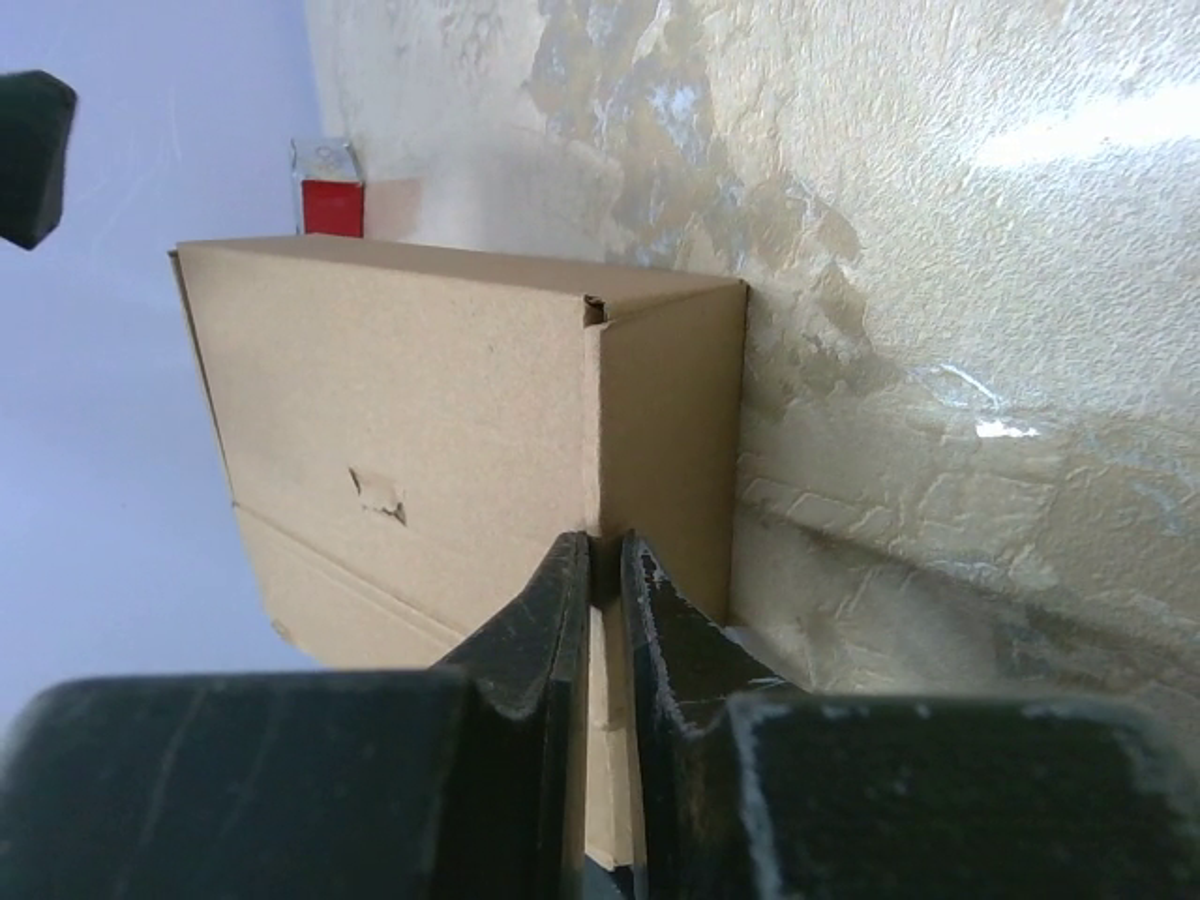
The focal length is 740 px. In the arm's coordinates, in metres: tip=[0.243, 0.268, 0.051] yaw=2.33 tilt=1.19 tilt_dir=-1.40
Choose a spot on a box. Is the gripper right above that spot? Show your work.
Box: pixel (432, 411)
Where the gripper would land: (775, 514)
Offset right in the image ≈ -0.039 m
Offset up in the image ≈ 0.022 m
Image right, in the arm's axes = (cos(yaw), sin(yaw)) = (cos(2.33), sin(2.33)) = (-0.688, 0.725)
Image up, in the arm's axes = (-sin(yaw), cos(yaw)) = (-0.725, -0.688)
Move = offset right * image right + offset up * image up = -0.039 * (-0.688, 0.725) + 0.022 * (-0.725, -0.688) = (0.011, -0.043) m
Target = tip + move = (0.243, 0.268) + (0.011, -0.043) = (0.254, 0.225) m
Distance to move = sqrt(0.011^2 + (-0.043)^2) = 0.044 m
Lined up (within 0.02 m)? 0.044 >= 0.02, so no
